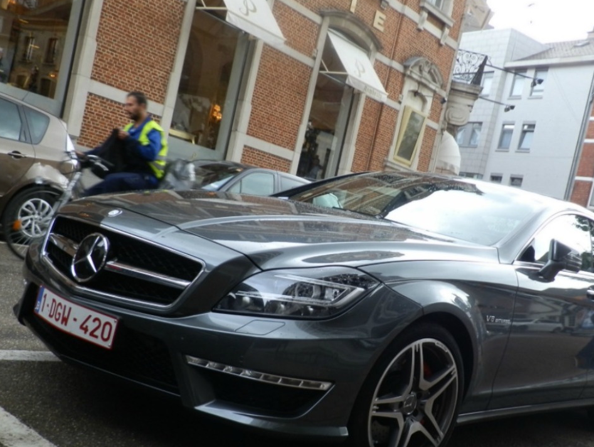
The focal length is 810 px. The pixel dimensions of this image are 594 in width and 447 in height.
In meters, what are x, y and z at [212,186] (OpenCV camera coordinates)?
(-1.01, -0.45, 9.80)

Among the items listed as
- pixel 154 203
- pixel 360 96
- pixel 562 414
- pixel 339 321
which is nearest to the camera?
pixel 339 321

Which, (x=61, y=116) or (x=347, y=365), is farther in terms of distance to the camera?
(x=61, y=116)

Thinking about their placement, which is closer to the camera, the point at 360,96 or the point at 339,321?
the point at 339,321

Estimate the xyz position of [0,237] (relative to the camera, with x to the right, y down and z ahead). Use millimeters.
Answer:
(-3388, 163, 9343)

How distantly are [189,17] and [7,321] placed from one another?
12.0 m

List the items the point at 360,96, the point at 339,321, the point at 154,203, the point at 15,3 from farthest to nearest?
the point at 360,96, the point at 15,3, the point at 154,203, the point at 339,321

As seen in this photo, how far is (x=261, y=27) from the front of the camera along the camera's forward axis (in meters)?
16.5

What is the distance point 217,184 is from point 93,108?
5798 millimetres

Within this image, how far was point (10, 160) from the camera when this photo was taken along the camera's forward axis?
847 cm

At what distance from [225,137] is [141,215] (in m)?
14.6

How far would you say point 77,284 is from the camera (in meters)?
3.38

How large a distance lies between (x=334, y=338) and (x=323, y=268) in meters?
0.29

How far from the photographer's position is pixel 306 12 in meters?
18.8

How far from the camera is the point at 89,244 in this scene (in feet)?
11.2

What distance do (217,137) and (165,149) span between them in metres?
10.1

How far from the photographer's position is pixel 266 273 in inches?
123

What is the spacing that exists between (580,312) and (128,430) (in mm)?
2641

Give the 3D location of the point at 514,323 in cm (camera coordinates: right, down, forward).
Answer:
(107, 49, 396)

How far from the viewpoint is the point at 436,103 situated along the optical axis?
25063 mm

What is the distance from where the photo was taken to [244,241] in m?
3.26

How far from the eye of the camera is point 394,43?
72.0 ft

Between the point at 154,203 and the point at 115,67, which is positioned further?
the point at 115,67
